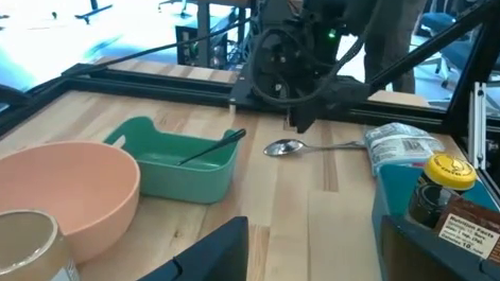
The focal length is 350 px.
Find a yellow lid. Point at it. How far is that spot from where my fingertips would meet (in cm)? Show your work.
Where the fingertips would meet: at (320, 232), depth ≈ 11.0 cm
Yellow lid: at (448, 170), depth ≈ 33.9 cm
Ahead = object depth - fingertip depth = 33.9 - 11.0 = 22.9 cm
Right of the fingertips ≈ 14.8 cm
Down from the fingertips ≈ -2.1 cm
Total distance = √(ahead² + right² + down²) = √(22.9² + 14.8² + (-2.1)²) = 27.3 cm
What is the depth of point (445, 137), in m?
0.644
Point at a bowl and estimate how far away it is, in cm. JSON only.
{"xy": [70, 179], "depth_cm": 37.5}
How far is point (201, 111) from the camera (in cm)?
62.0
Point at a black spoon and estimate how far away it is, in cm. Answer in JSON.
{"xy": [240, 133], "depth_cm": 44.4}
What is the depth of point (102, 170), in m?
0.375
